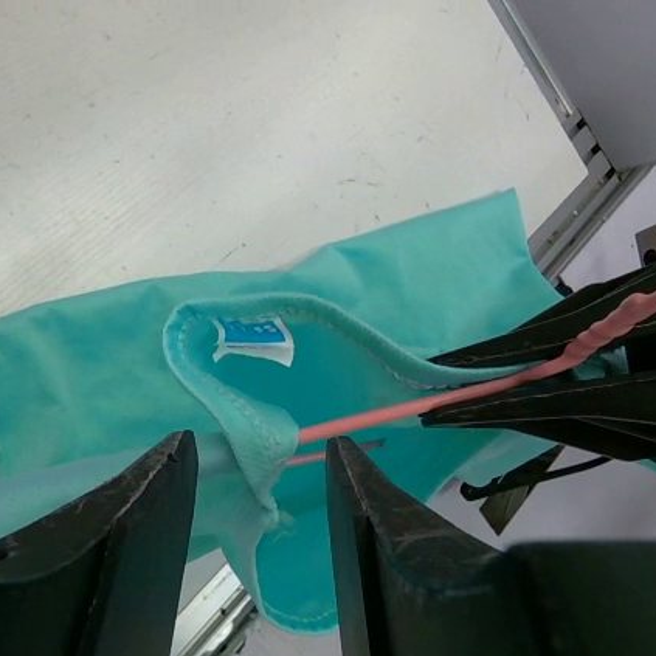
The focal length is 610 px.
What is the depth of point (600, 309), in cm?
15.3
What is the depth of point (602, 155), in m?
0.62
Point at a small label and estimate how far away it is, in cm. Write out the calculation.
Pixel: (264, 337)
Endpoints: (219, 341), (292, 341)
Apparent size = 292 - 219 = 73 px
Physical size: about 2.2 cm
Depth = focal length * physical size / apparent size = 610 * 2.2 / 73 = 18.4 cm
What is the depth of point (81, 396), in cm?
37.4
